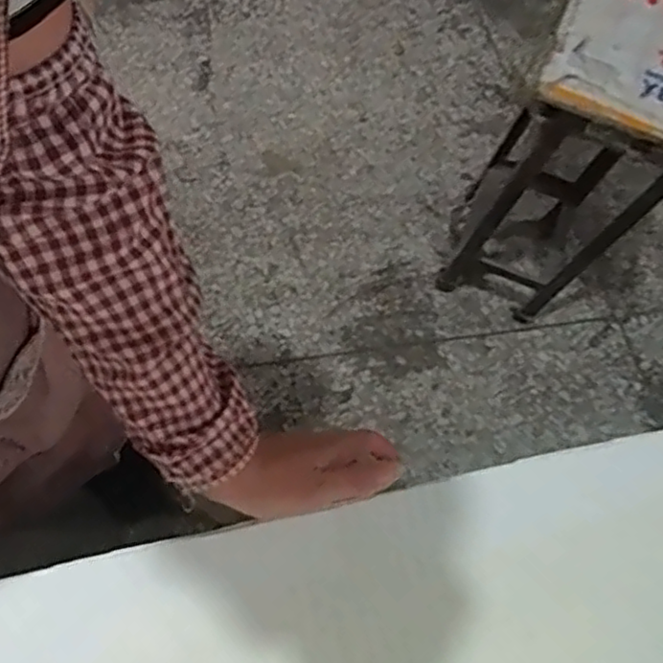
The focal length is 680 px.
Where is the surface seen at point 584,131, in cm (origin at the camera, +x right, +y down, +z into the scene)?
(32.6, -26.4, 93.1)

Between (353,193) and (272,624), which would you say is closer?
(272,624)

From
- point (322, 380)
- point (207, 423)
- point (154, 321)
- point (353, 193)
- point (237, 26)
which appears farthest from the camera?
point (237, 26)

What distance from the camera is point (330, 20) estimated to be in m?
1.727

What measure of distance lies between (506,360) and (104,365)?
1137 millimetres

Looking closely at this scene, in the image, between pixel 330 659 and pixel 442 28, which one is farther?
pixel 442 28

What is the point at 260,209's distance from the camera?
145.3cm

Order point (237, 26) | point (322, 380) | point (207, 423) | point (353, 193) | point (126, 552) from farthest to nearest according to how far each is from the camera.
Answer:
point (237, 26), point (353, 193), point (322, 380), point (126, 552), point (207, 423)

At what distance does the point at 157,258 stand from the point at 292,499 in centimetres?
18.2

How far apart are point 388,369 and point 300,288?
0.238 meters

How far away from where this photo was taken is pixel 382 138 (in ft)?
5.217

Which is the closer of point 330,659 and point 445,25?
point 330,659

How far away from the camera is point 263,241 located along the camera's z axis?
1.422 m

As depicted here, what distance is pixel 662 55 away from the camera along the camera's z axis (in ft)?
3.191

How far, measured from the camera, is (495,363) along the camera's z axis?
1.403 m

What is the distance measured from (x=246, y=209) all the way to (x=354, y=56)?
547 mm

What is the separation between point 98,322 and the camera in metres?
0.354

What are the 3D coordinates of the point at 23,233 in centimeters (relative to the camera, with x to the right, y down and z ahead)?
(-15.1, -4.8, 31.2)

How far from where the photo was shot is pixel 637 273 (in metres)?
1.551

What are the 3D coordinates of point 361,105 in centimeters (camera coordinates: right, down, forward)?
(6.7, -54.2, 161.9)

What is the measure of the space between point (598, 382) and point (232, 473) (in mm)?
1142

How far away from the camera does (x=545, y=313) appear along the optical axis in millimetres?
1467

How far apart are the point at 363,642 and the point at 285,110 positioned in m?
1.350
